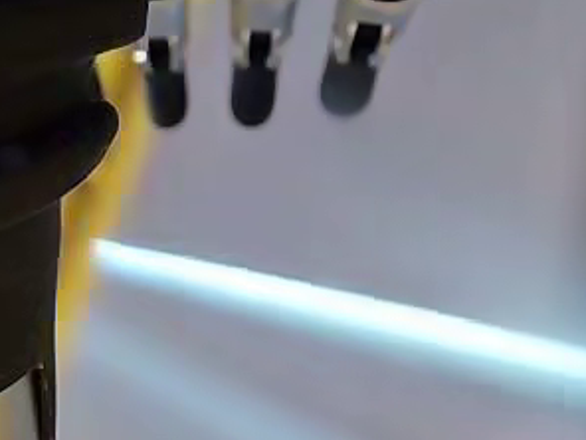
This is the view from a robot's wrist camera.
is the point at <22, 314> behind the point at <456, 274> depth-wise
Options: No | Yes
No
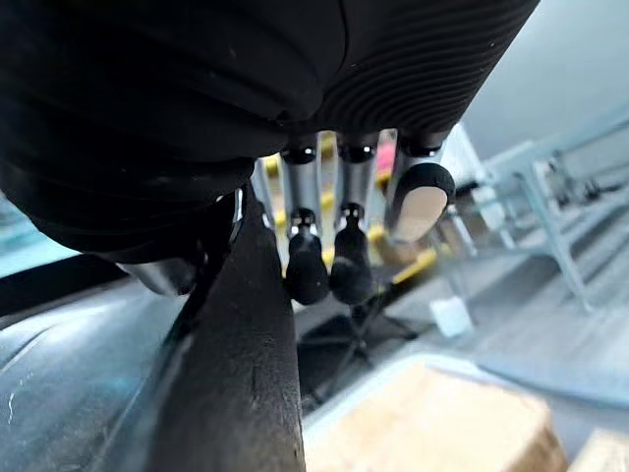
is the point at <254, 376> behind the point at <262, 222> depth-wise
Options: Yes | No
No
